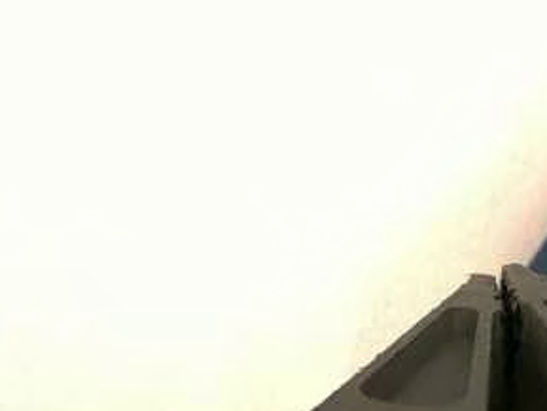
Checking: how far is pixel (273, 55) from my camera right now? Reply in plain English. The depth is 495 mm.
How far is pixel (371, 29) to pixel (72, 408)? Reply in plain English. Somewhere around 262 mm.
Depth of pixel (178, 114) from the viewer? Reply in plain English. That's 490 mm.
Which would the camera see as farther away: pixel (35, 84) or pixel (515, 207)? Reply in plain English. The more distant is pixel (35, 84).
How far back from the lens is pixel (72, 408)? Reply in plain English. Estimated at 434 mm.
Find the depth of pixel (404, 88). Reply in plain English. 469 mm from the camera.
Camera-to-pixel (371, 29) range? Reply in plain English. About 490 mm.
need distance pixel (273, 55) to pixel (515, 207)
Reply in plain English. approx 171 mm
